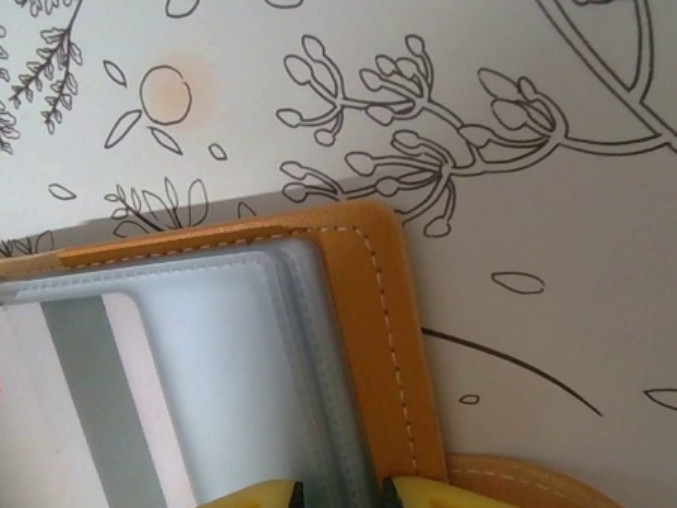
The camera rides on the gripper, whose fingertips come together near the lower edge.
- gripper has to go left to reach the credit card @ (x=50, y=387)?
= Yes.
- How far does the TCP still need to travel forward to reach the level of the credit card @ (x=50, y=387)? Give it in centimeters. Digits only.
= 1.7
